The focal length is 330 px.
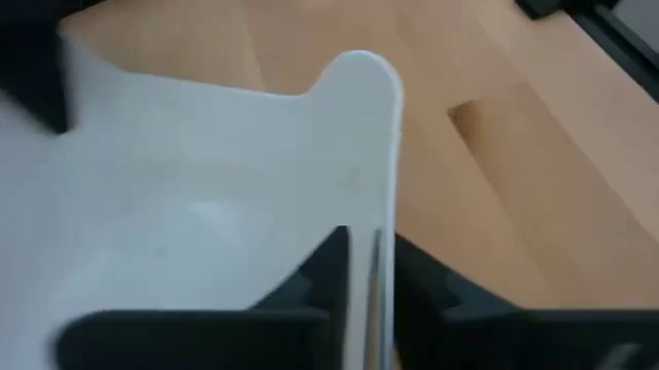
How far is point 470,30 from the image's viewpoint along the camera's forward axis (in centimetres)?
20.6

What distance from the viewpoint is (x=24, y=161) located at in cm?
16.6

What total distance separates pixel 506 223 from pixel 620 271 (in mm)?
47

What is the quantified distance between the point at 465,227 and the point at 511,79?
0.092m

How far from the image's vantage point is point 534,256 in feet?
0.482

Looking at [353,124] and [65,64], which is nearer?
[353,124]

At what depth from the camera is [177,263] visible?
16.2 cm

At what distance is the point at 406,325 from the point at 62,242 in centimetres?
17.3

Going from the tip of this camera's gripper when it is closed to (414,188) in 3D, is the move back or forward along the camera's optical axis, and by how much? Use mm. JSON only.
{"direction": "forward", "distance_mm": 62}

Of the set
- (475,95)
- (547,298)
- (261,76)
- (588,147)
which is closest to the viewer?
(547,298)

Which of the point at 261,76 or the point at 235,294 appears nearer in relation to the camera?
the point at 235,294

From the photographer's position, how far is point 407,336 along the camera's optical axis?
76mm

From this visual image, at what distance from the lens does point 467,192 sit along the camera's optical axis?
0.541ft

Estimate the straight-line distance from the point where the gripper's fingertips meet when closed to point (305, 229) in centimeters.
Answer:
5.6

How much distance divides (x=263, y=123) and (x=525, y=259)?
140 mm

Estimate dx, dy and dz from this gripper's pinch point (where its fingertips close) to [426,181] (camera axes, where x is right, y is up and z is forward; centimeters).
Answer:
(3.9, 2.3, 6.2)

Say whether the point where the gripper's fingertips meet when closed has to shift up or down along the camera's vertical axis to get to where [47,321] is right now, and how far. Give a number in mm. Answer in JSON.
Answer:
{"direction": "down", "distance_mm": 43}

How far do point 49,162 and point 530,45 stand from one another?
0.890 ft

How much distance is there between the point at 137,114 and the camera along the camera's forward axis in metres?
0.179

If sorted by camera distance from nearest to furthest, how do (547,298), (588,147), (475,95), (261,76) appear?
(547,298) < (588,147) < (475,95) < (261,76)

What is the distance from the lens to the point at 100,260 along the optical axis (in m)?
0.162

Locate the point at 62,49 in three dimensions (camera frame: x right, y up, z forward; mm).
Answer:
(-132, 68, 162)

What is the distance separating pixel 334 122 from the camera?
15.2cm

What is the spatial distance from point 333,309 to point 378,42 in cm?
19.9

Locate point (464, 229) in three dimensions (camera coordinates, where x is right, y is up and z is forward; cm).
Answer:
(6.3, -2.0, 15.8)

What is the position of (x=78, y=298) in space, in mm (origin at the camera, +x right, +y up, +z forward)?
(-120, -52, 156)
